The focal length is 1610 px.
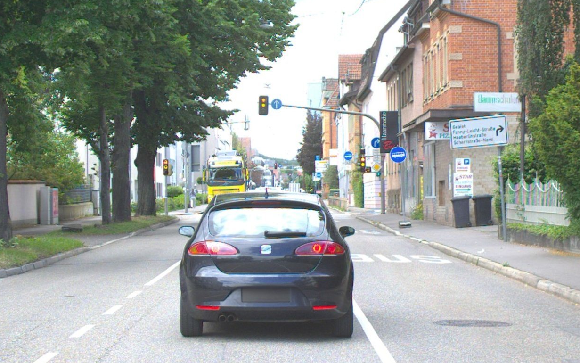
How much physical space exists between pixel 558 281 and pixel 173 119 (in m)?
48.6

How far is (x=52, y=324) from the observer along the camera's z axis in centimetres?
1889

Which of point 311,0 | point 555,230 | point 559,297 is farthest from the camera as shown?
point 311,0

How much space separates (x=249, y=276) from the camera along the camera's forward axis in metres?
15.1

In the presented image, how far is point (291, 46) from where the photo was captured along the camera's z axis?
7591 cm

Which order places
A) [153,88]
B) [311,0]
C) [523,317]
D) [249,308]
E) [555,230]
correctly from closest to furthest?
[249,308] → [523,317] → [555,230] → [153,88] → [311,0]

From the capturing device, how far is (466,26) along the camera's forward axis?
55271mm

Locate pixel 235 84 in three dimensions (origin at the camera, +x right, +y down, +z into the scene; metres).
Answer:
(-2.51, -4.43, 74.62)

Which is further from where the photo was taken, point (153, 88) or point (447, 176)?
point (153, 88)

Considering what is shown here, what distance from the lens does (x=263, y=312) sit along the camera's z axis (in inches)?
593

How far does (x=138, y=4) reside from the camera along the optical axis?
3263 cm

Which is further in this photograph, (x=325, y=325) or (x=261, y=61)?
(x=261, y=61)

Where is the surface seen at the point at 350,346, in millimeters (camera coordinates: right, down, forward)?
(583, 1577, 15555)

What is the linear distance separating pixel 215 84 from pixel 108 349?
59.5m

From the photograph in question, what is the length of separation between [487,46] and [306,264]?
4109 cm

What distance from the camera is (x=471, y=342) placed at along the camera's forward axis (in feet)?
52.4

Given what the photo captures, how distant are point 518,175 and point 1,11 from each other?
65.8ft

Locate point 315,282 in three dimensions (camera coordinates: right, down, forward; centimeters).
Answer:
(24, 93, 1501)

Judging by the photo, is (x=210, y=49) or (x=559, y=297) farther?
(x=210, y=49)

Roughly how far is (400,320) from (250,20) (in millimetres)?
59446

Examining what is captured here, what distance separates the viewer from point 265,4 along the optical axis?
7175cm

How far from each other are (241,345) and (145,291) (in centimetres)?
883

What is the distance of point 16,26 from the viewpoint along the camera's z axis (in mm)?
32663
